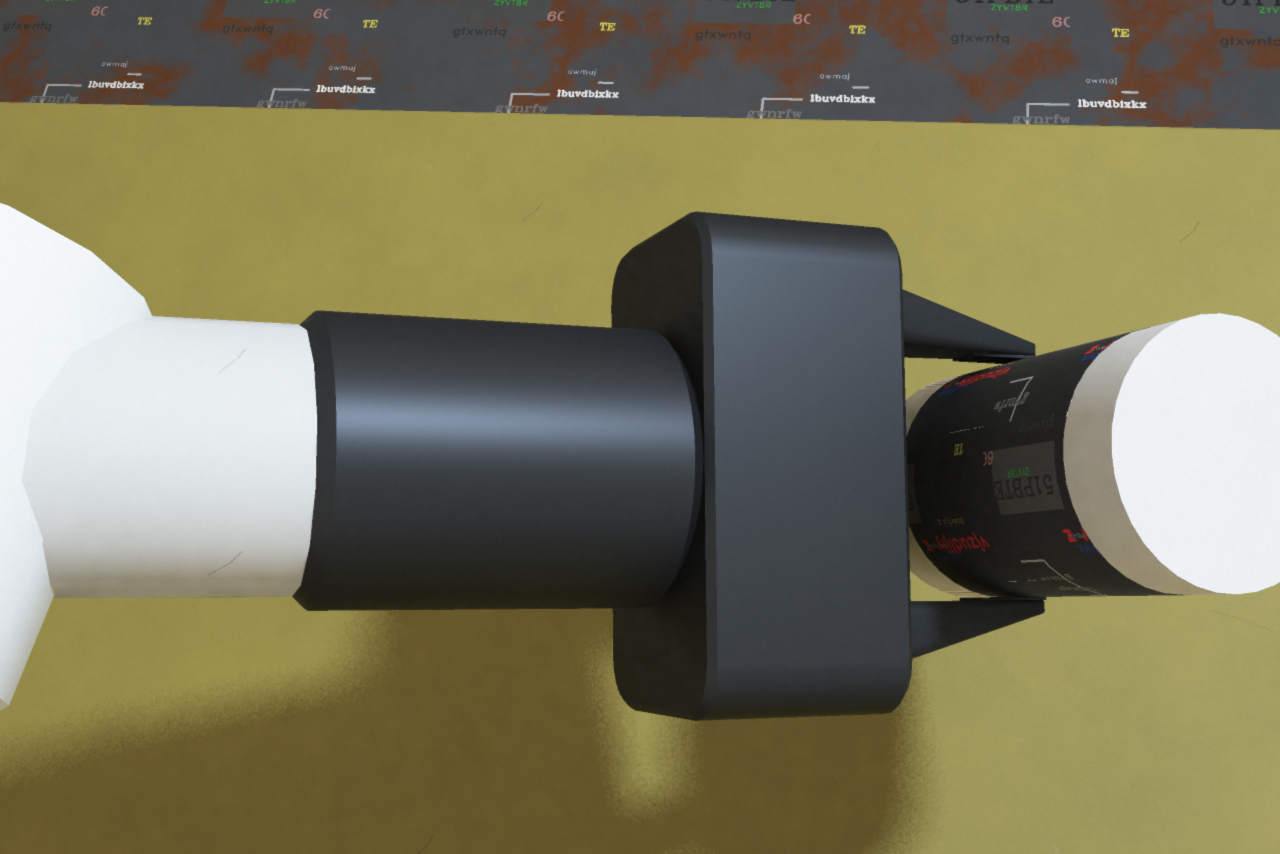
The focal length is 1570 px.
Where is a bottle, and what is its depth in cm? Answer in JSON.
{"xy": [1103, 468], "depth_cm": 29.7}
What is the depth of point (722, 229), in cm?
31.4
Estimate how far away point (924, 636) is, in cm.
33.8
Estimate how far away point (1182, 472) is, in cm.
30.0
